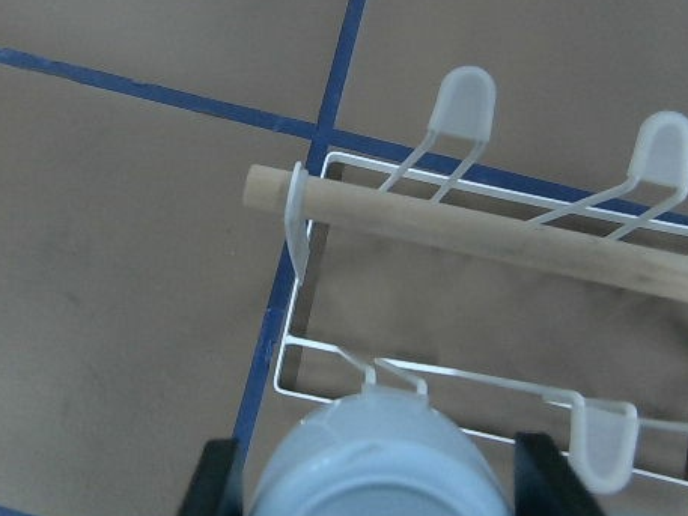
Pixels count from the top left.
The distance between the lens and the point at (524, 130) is 39.3 cm.
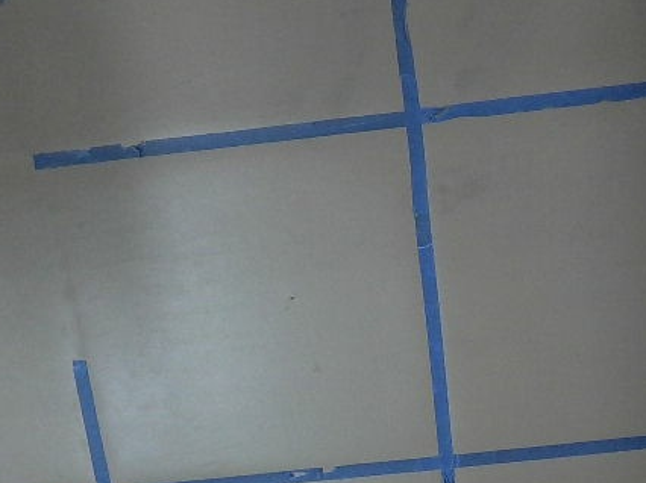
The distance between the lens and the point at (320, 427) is 49.4 cm.
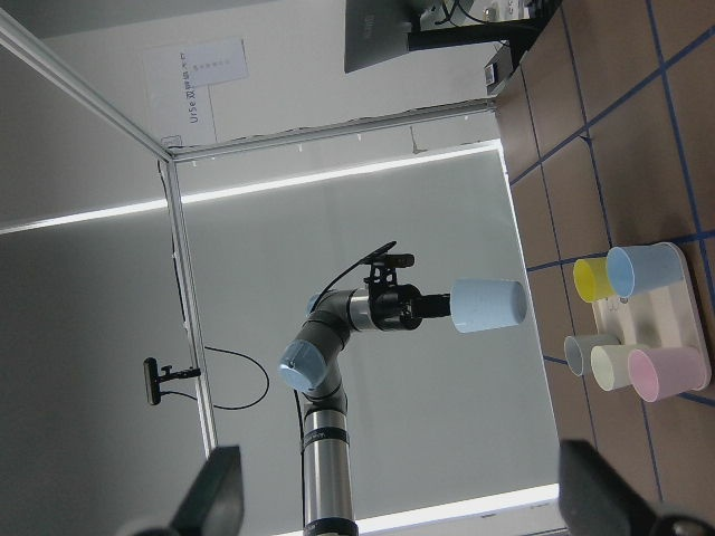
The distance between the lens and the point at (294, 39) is 264.1 cm.
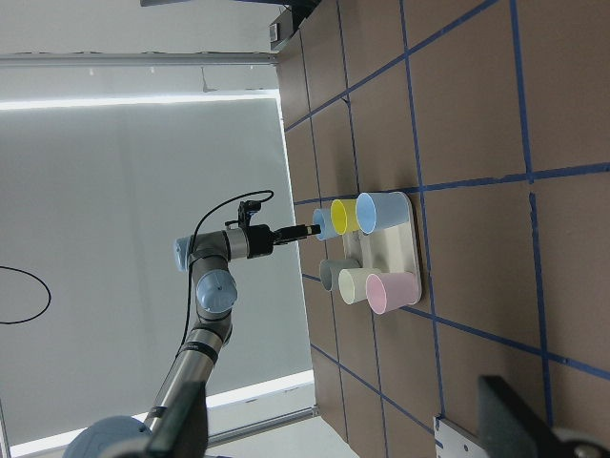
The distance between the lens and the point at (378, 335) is 103.0 cm.
